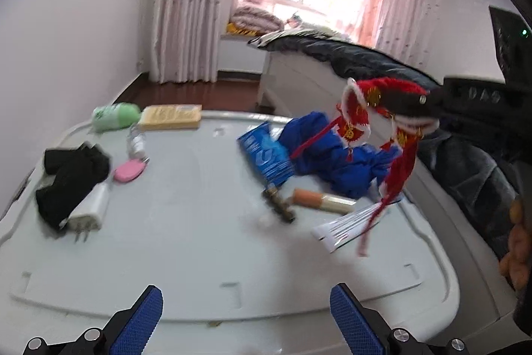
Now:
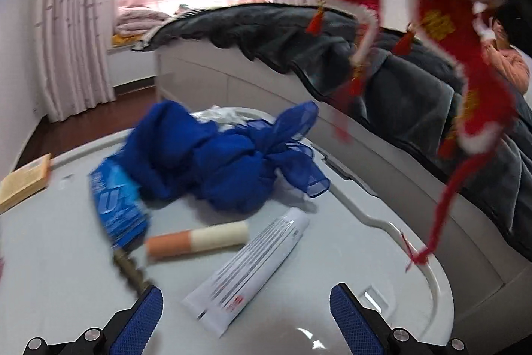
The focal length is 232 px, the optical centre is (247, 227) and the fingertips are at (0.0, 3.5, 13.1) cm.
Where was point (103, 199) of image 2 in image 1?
[259, 154]
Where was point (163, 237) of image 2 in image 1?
[306, 191]
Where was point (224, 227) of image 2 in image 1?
[341, 200]
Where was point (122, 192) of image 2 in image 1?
[275, 151]
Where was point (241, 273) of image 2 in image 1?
[347, 225]
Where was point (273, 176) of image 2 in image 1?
[370, 183]
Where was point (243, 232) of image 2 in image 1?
[350, 207]
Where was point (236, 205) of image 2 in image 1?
[347, 191]
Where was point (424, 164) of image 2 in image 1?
[463, 209]
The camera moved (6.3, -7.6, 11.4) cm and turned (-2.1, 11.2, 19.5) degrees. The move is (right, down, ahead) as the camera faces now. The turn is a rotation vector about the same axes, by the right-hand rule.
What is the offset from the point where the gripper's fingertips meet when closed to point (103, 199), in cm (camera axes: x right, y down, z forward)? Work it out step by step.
Same point in image 1: (259, 154)
Lens distortion: too large to triangulate
Estimated depth: about 18.3 cm
Right of the camera: about -13.4 cm
Down from the camera: about -2.5 cm
Offset = (right, down, depth) - fingertips = (-13.4, -2.5, 18.3) - (0.0, 3.5, 13.1) = (-13.4, -6.0, 5.2) cm
Between the fingers? no
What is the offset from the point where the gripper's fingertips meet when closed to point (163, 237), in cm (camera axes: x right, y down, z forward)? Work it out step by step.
Same point in image 1: (306, 191)
Lens distortion: too large to triangulate
Estimated depth: about 17.4 cm
Right of the camera: about -6.7 cm
Down from the camera: about 0.8 cm
Offset = (right, down, depth) - fingertips = (-6.7, 0.8, 17.4) - (0.0, 3.5, 13.1) = (-6.7, -2.7, 4.3) cm
Between the fingers? no
